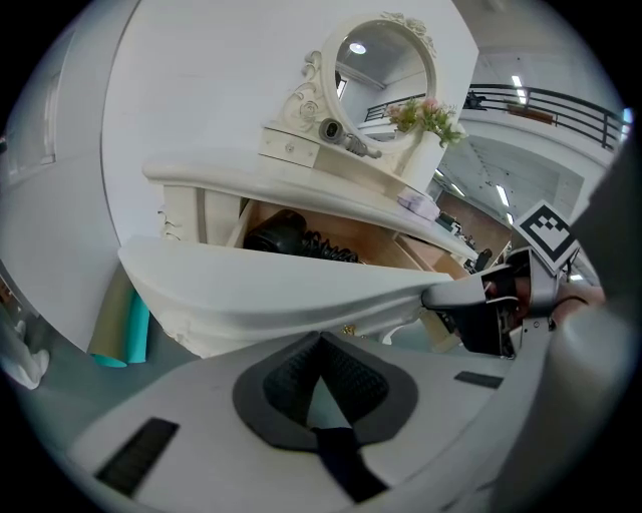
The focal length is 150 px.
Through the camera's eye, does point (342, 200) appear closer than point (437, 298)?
No

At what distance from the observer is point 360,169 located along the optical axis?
52.5 centimetres

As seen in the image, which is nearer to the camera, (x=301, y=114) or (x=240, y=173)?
(x=240, y=173)

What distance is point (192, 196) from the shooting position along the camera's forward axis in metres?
0.17

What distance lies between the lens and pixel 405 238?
35.8 centimetres

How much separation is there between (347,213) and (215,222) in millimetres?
224

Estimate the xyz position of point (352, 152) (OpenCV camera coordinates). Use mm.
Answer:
(111, -334, 446)

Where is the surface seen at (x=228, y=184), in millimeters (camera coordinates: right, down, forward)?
(-110, -81, 157)

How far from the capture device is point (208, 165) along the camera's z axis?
0.15 meters

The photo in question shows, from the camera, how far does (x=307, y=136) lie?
0.36 metres

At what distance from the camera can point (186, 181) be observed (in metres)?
0.14

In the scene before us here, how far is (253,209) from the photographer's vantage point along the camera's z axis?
0.22 metres

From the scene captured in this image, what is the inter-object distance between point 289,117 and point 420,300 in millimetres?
604

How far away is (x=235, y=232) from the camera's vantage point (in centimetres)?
16.5

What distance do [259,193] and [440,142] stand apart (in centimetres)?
74.8

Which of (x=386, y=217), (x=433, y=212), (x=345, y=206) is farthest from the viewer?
(x=433, y=212)

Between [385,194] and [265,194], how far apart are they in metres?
0.60

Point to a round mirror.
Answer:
(387, 65)
